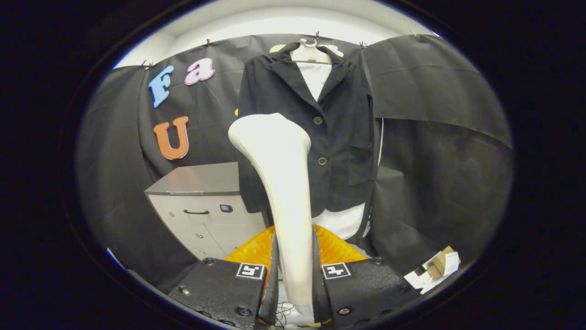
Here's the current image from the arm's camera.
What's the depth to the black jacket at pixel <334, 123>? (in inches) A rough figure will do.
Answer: In camera coordinates, the black jacket at pixel <334, 123> has a depth of 16 inches.
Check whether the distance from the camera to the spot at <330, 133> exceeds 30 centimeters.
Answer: Yes
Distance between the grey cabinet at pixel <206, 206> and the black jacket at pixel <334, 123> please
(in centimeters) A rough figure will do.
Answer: The black jacket at pixel <334, 123> lies at a distance from the grey cabinet at pixel <206, 206> of about 52 centimeters.
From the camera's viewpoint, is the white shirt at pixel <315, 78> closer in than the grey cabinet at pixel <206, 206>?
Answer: Yes
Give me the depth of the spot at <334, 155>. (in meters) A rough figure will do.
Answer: The spot at <334, 155> lies at roughly 0.42 meters from the camera.
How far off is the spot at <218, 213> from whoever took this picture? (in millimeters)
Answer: Looking through the camera, the spot at <218, 213> is about 440 millimeters away.
